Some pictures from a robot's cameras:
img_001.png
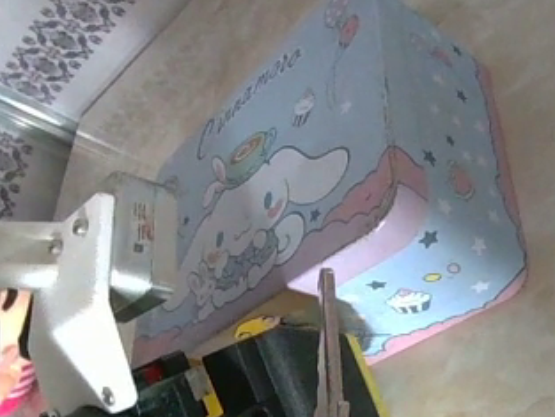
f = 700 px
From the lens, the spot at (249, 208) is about 28.7cm away.
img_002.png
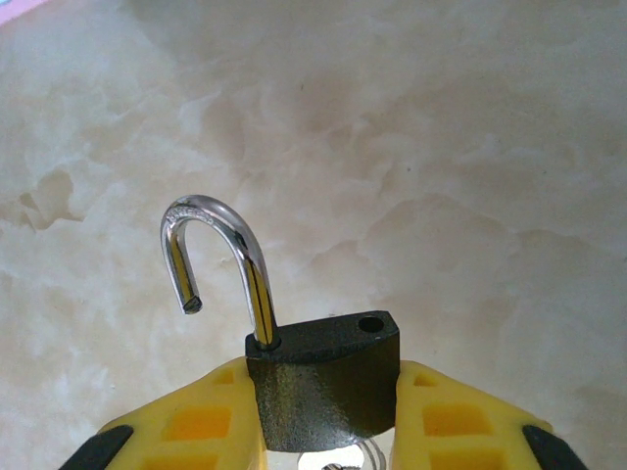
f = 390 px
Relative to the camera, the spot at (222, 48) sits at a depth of 14.9cm.
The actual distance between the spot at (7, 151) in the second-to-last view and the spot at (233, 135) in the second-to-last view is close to 69.2cm.
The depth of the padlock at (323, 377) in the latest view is 7.9cm.
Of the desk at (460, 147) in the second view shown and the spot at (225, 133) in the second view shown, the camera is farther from the spot at (225, 133) in the second view shown.
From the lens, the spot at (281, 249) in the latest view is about 14.7cm away.
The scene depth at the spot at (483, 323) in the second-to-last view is 26.0cm.
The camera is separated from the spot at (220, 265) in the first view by 28.9cm.
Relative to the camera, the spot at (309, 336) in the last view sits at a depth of 8.6cm.
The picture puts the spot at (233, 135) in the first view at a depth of 32.5cm.
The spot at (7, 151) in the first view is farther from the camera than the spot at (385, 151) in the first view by 70.7cm.
